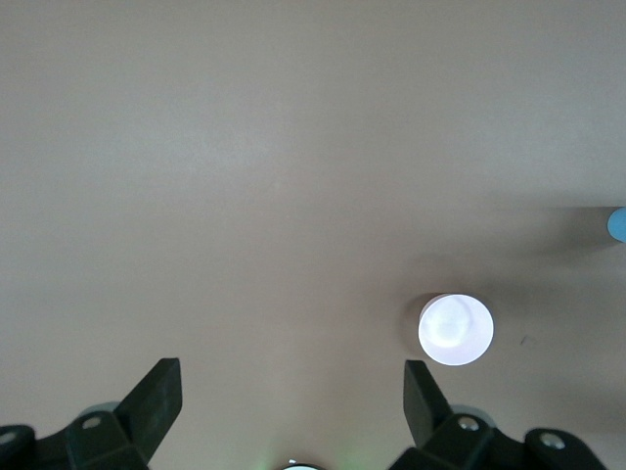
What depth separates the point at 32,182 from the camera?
634mm

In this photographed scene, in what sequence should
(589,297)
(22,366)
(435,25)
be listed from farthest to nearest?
(22,366) → (589,297) → (435,25)

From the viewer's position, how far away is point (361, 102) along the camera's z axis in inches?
23.52

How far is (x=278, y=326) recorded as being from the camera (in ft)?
2.136

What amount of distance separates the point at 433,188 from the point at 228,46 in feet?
1.300

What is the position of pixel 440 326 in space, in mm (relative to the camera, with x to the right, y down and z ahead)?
(207, 145, 627)

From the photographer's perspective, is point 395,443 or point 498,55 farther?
point 395,443

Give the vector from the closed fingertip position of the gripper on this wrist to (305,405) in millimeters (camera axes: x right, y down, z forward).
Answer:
(-8, 232, 503)

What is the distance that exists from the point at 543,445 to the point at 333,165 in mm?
546

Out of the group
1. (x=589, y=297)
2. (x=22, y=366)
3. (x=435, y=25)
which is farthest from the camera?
(x=22, y=366)

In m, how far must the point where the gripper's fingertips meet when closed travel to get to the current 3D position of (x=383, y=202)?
0.484

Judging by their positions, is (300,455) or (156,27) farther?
(300,455)

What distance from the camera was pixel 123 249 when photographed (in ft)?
2.111

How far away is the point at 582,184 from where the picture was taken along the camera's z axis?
0.600 m

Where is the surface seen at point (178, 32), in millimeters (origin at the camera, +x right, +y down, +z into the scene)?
(-217, -326, 594)

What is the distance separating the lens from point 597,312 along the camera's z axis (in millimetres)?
626

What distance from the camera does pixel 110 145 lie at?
2.038ft

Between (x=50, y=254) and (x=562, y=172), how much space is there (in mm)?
865

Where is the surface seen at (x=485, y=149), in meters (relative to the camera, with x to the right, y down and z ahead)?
(0.269, -0.143, 0.599)

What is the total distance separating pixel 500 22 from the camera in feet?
1.882

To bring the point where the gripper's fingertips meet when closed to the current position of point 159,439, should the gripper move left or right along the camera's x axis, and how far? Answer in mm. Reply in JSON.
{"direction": "left", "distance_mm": 44}

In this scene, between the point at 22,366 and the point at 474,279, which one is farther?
the point at 22,366

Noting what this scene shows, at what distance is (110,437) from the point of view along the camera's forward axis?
0.326 ft

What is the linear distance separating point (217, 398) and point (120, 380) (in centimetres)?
17.8

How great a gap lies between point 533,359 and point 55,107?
90.4cm

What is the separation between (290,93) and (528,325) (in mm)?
550

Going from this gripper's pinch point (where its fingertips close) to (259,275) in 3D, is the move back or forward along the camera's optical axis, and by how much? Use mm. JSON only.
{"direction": "forward", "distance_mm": 476}
